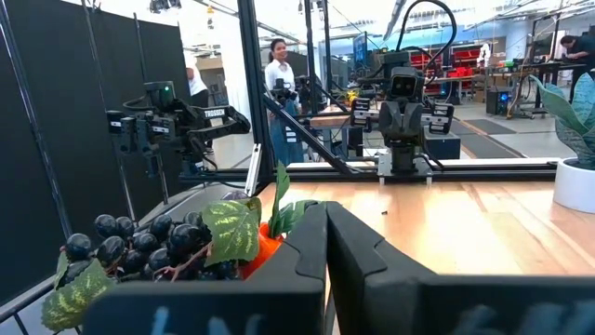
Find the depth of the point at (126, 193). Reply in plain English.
The depth is 8.3 feet.
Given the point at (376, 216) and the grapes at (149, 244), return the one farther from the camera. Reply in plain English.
It's the point at (376, 216).
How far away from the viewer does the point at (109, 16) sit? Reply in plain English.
Depth: 7.7 feet.
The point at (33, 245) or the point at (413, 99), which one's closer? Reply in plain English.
That would be the point at (413, 99).
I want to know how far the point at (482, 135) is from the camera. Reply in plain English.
It's roughly 13.5 feet from the lens.
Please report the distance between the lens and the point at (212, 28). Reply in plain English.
Around 13.5 feet.
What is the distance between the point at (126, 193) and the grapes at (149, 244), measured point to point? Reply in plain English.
It comes to 8.6 feet.
